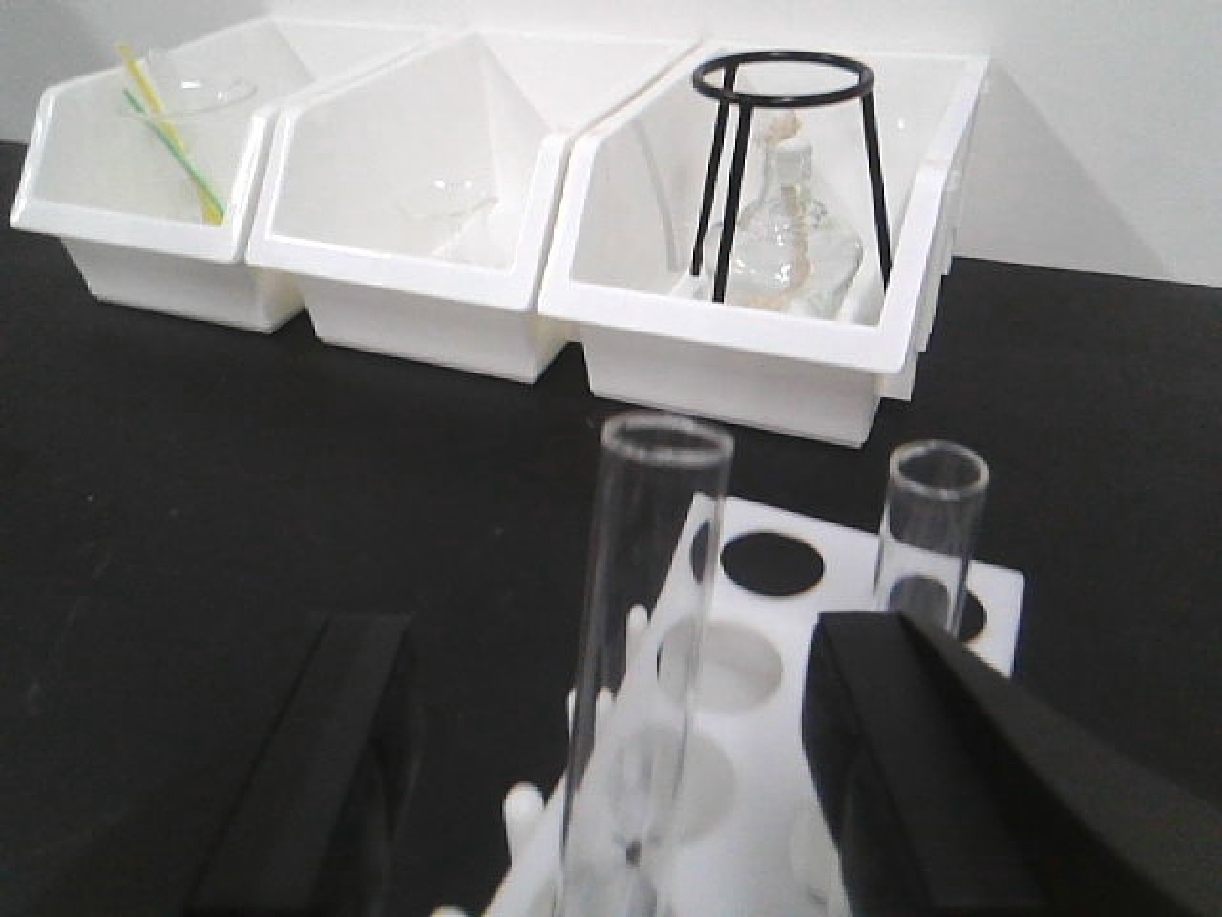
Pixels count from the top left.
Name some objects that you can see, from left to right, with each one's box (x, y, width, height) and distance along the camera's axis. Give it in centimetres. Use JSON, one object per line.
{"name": "white plastic bin", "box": [11, 17, 428, 314], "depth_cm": 53.9}
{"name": "yellow stick", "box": [116, 42, 107, 183], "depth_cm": 57.6}
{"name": "white plastic bin", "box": [248, 31, 443, 351], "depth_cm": 55.3}
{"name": "white plastic bin", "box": [540, 44, 447, 401], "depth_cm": 45.7}
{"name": "glass flask", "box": [558, 411, 175, 506], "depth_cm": 12.1}
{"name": "glass flask", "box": [703, 113, 160, 206], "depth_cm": 46.5}

